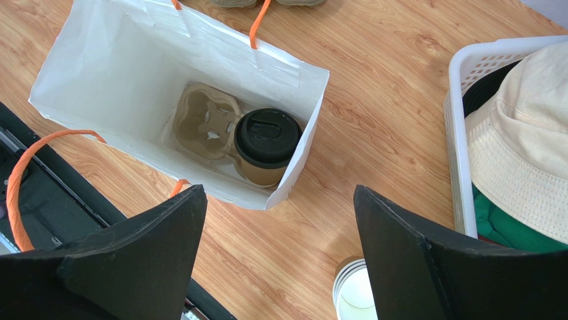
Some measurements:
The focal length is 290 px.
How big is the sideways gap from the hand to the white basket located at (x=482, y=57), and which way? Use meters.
right by 0.269 m
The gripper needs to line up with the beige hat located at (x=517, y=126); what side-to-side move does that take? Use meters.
right by 0.263 m
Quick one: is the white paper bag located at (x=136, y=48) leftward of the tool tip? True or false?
true
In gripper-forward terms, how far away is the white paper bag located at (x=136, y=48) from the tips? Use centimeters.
20.3 cm
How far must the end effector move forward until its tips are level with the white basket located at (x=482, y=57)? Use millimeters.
263 mm
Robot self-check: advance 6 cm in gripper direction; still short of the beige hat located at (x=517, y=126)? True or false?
true
